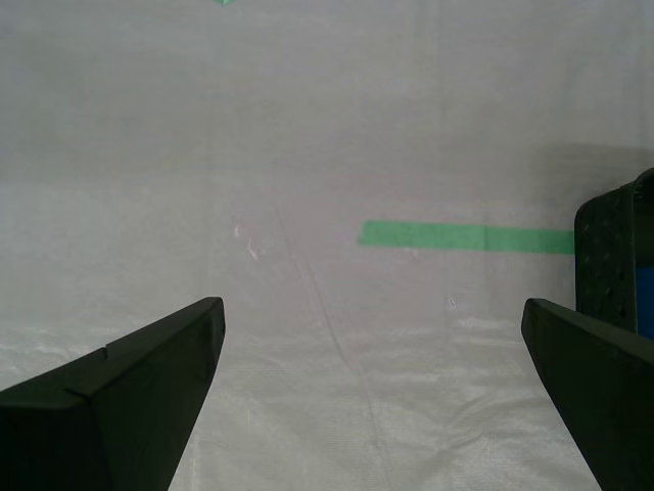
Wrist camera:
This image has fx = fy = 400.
Which is nearer to us in this shot, the spot at (613, 403) or the spot at (253, 246)? Answer: spot at (613, 403)
Of the two, the spot at (311, 441) and the spot at (141, 409), which one is farther back? Answer: spot at (311, 441)
Give me the range from the camera to the spot at (195, 284). Measure in cm. Digits only. Answer: 27.6
Tell me if the spot at (454, 281) is beyond 10 centimetres from the camera. (Y/N) Answer: Y.
How far is the spot at (41, 346) from the spot at (613, 403) in cm? Digits only. Answer: 31.3
